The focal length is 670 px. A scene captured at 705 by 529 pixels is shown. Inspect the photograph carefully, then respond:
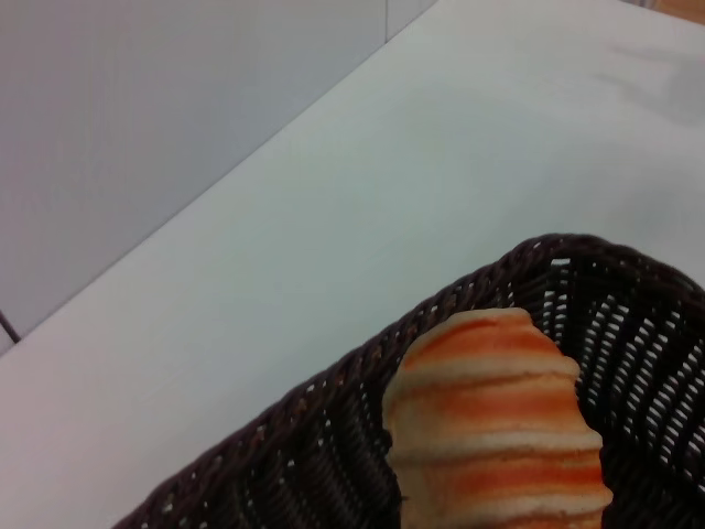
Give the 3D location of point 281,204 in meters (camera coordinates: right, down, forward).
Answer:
(-0.055, -0.054, 0.575)

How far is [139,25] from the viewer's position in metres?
0.453

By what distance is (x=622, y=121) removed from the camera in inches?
23.82

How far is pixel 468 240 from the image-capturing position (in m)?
0.530

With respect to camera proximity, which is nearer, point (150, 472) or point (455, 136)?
point (150, 472)

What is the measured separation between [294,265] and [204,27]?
19.0cm

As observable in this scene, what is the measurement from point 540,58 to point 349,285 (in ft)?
1.111

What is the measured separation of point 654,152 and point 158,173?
414mm

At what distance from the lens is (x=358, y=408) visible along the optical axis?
34.7cm

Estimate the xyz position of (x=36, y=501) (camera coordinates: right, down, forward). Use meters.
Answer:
(-0.190, 0.145, 0.418)

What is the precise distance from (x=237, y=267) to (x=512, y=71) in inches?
13.59

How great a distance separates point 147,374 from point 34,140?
6.83 inches

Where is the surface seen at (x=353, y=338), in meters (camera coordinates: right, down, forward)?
(0.006, 0.051, 0.481)

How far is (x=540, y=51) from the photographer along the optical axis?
687 millimetres

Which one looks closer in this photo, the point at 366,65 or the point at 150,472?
the point at 150,472

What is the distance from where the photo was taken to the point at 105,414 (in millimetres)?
457

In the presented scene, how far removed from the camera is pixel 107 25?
433mm

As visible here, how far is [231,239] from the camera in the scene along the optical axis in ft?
1.813

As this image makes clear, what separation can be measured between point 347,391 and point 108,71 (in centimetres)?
27.5

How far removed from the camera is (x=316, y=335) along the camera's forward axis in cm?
48.6

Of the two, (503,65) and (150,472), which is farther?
(503,65)
